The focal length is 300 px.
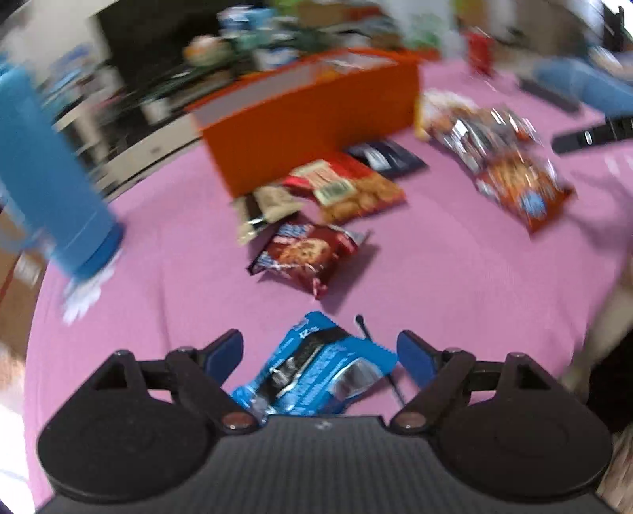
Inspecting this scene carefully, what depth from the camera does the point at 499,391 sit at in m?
0.068

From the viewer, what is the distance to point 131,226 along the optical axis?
1.199ft

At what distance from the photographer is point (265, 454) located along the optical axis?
4.8 centimetres

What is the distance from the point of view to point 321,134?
30.3 centimetres

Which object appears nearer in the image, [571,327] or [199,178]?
[571,327]

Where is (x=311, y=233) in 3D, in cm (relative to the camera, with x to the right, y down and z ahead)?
(-1.2, -2.4, 23.1)

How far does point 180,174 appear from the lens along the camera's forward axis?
430mm

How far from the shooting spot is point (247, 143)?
0.890ft

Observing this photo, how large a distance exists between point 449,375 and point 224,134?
0.272m

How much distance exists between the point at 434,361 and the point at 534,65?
334.8 centimetres

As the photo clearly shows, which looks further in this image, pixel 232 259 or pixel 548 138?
pixel 548 138

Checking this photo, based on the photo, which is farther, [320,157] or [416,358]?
[320,157]

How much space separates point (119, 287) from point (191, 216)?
12.6 centimetres

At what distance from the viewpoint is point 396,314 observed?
199 mm

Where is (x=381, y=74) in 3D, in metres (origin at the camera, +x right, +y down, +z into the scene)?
(0.063, -0.216, 0.281)

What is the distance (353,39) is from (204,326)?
1788 mm

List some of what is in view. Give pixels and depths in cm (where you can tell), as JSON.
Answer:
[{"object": "orange box", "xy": [312, 115], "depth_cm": 28.2}, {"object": "blue cookie packet", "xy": [312, 375]}, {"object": "red cookie packet", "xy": [309, 253], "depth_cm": 21.8}]

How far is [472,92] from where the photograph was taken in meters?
0.445
